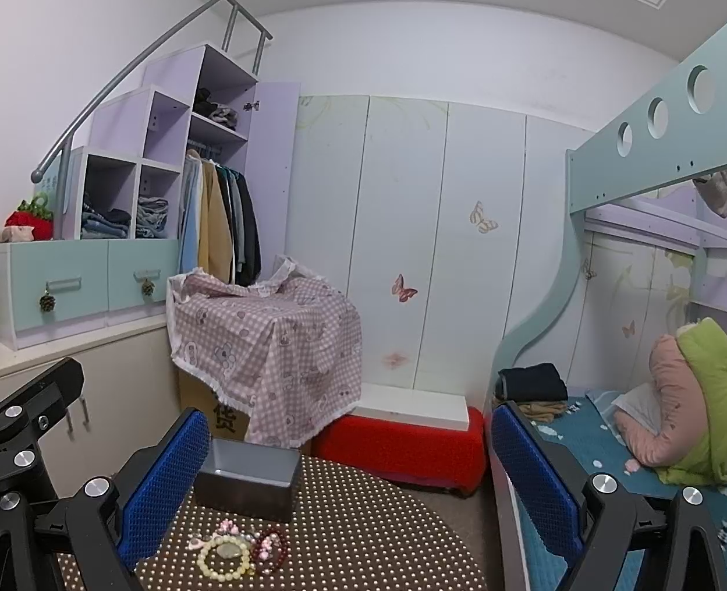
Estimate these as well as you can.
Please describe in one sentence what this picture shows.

Two gripper arms with blue pads reach into a bedroom containing a polka-dot tabletop with beaded jewellery and a dark open box, an open wardrobe with hanging clothes, and a bed on the right.

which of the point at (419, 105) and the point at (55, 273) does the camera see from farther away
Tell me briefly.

The point at (419, 105) is the more distant one.

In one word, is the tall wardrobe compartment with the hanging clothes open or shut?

Open

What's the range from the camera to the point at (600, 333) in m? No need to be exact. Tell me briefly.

1.5 m.

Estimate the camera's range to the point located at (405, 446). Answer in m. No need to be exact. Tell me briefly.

The depth is 1.4 m.

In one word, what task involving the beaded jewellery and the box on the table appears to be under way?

Tidying

